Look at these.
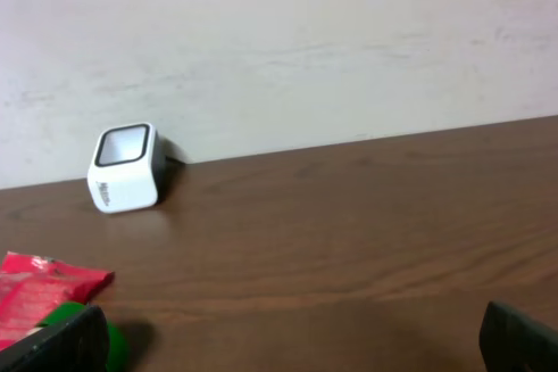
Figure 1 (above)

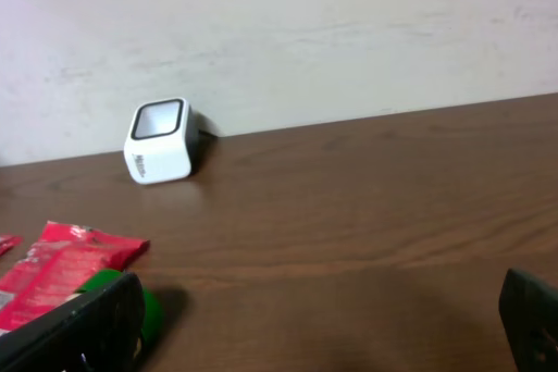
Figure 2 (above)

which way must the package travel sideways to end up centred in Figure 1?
right
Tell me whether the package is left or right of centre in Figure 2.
left
